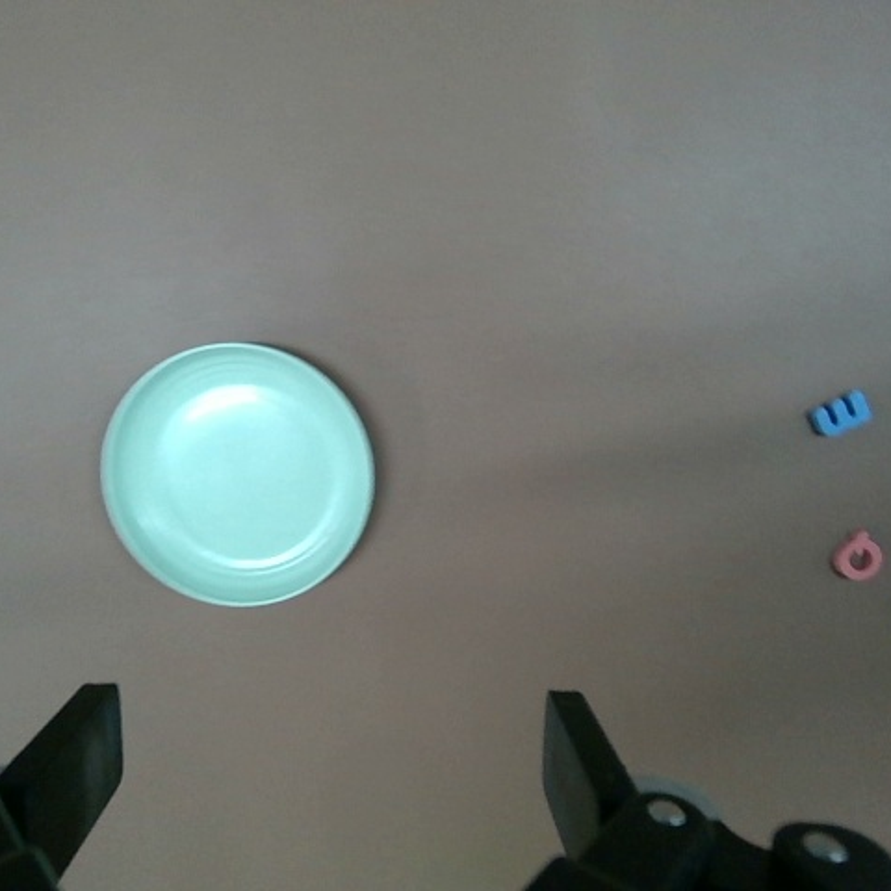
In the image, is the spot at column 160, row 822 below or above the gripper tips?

below

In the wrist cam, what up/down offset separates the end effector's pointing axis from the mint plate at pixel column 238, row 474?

1.2 cm up

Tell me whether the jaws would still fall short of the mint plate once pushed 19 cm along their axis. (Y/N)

Y

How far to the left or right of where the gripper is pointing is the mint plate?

10.0 cm to the left

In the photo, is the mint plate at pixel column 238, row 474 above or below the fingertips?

above

